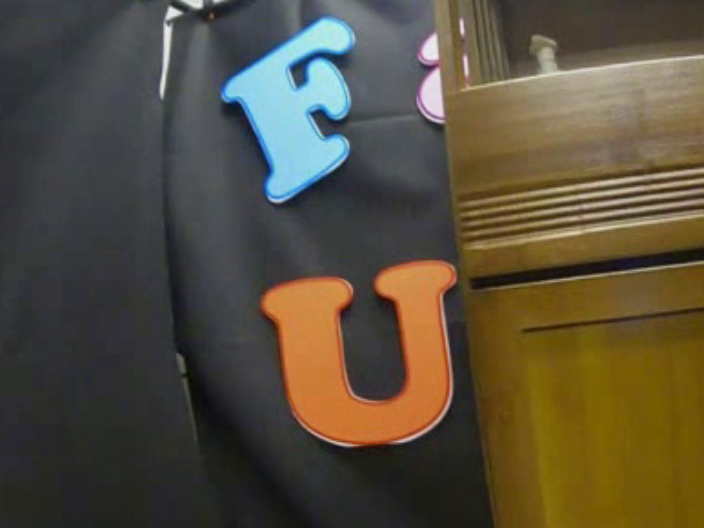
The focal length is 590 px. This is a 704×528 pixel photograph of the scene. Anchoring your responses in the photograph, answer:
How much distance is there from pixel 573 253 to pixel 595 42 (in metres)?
0.541

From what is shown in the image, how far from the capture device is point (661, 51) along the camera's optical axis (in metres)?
0.668

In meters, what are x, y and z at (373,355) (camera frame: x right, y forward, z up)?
(0.029, 0.847, -0.152)

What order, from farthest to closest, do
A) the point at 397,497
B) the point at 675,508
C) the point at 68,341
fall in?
the point at 397,497 → the point at 68,341 → the point at 675,508

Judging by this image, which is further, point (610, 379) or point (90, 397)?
point (90, 397)

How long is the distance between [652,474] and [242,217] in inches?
29.92

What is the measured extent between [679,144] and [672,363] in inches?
6.21

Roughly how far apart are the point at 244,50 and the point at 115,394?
27.00 inches

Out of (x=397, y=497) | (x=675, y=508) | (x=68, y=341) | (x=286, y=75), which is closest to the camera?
(x=675, y=508)

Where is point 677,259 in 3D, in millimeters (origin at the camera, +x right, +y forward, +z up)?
(193, 309, 5)

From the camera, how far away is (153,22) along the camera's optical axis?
0.921m

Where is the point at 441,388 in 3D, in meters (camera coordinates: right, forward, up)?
(0.121, 0.797, -0.200)

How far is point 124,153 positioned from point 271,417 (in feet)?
1.679

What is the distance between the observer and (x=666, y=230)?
308 mm

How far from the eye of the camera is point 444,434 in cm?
79.5

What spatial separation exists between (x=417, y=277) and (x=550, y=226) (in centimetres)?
48.4

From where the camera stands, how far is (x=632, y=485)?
31.4 cm

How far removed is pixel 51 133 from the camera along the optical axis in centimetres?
75.5

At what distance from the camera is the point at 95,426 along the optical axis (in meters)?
0.718

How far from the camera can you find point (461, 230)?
363 millimetres

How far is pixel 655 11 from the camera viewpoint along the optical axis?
2.193 feet

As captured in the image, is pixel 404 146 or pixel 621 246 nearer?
pixel 621 246
